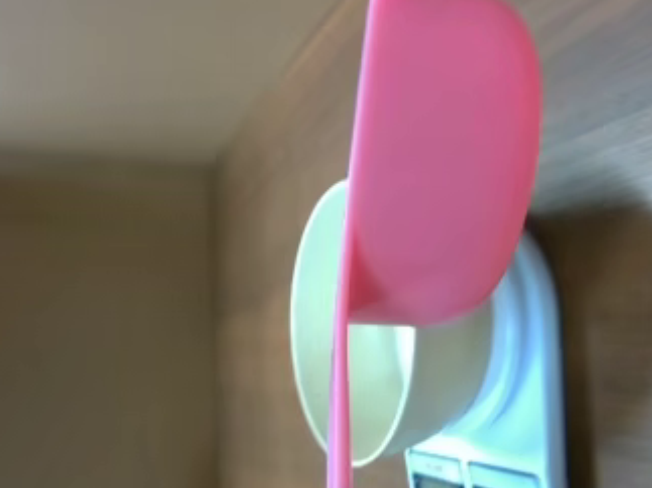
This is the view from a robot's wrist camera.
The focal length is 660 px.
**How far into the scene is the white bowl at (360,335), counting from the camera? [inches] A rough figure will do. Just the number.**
18

